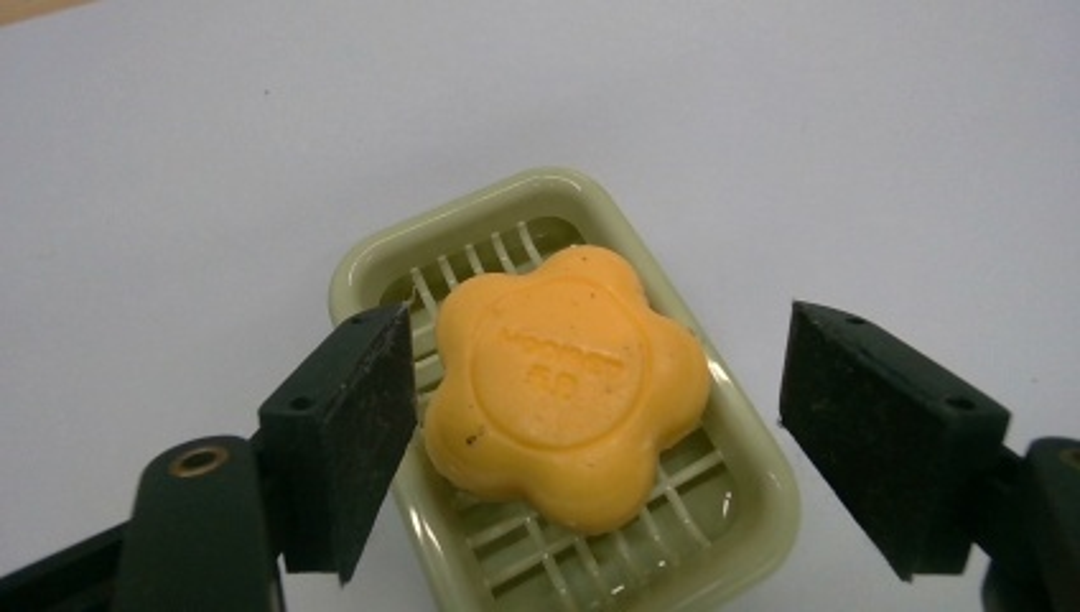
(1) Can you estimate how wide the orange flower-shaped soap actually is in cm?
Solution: 6.2 cm
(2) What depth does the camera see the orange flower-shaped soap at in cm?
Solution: 11.6 cm
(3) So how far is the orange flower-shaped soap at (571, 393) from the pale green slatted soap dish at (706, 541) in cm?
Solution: 5.5 cm
